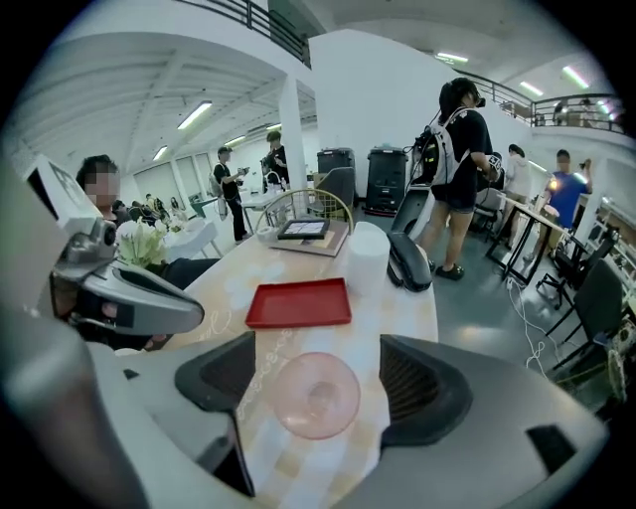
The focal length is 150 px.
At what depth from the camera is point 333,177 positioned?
123.8 centimetres

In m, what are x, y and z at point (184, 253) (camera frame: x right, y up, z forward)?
(-1.398, 0.053, 1.261)

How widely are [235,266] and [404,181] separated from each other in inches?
100.99

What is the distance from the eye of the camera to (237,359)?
0.200ft

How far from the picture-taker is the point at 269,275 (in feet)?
1.233

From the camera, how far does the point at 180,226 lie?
132.5 centimetres

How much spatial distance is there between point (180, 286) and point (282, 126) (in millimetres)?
2469

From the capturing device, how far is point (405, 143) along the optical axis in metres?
2.059

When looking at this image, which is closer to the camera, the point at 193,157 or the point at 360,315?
the point at 360,315

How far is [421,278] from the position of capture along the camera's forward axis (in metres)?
0.263

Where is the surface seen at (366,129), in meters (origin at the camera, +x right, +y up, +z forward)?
(0.853, 2.283, 2.117)

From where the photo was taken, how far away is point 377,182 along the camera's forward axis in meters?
2.149

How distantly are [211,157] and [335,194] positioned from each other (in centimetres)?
541.7

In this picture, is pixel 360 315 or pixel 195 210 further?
pixel 195 210

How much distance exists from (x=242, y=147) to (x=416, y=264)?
5.623 m

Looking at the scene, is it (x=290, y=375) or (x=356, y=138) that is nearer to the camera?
(x=290, y=375)

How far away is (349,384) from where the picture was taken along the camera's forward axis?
0.554ft

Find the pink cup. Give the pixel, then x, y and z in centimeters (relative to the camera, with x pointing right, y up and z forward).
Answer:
(316, 395), at (-0.2, -17.6, 15.2)
